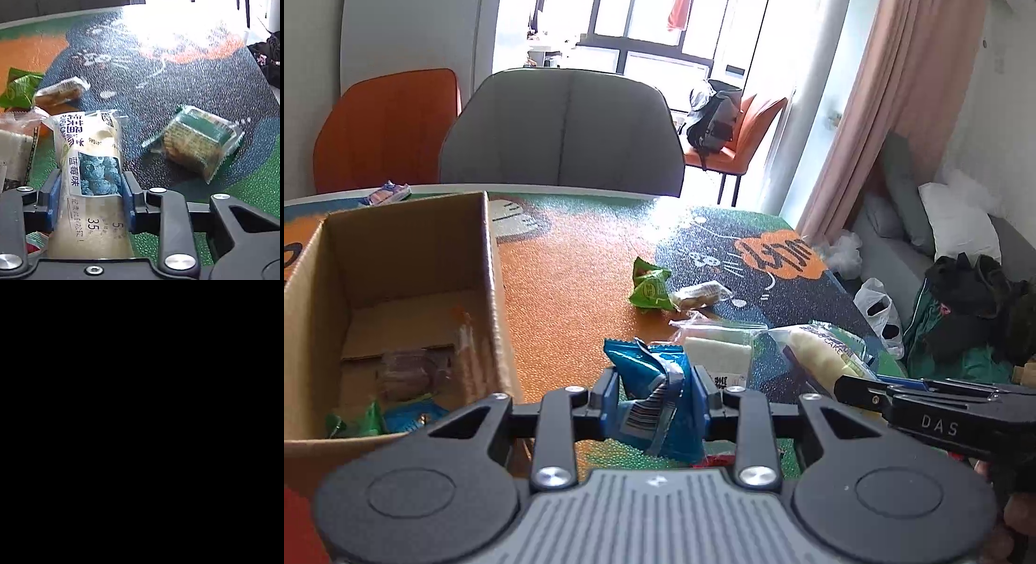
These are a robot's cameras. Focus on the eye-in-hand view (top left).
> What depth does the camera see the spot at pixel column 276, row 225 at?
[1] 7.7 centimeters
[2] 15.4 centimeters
1
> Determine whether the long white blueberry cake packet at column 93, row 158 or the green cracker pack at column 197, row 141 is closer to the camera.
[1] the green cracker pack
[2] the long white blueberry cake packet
2
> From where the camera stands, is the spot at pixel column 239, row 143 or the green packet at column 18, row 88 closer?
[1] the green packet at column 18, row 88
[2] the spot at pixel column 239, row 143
2
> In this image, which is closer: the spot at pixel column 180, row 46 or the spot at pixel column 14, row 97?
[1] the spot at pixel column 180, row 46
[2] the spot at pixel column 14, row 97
2
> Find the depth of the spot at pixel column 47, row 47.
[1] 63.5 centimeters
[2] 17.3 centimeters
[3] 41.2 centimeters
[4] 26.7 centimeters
3
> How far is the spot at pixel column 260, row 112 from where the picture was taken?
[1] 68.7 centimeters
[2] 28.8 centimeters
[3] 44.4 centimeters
2
